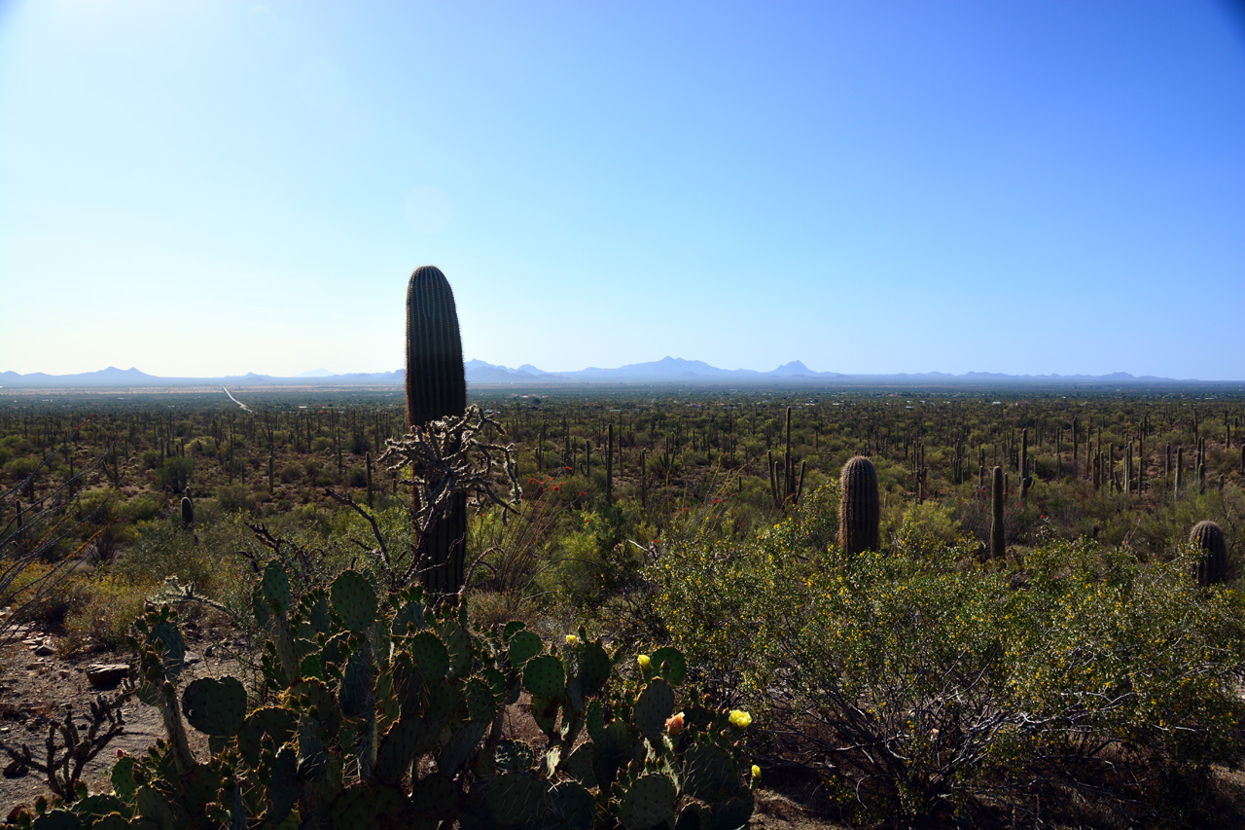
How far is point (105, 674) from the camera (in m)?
5.81
